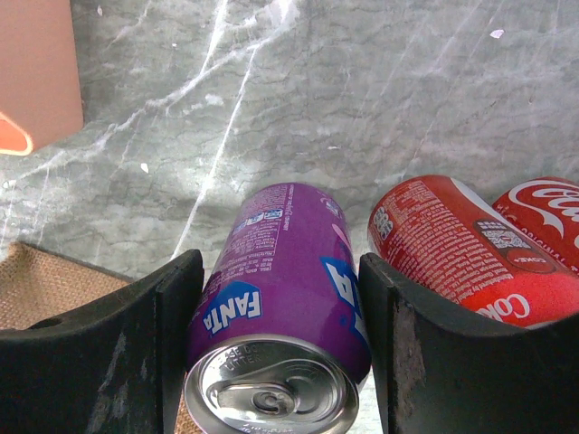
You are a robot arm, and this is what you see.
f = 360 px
distance from fingertips to the purple Fanta can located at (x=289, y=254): 18 mm
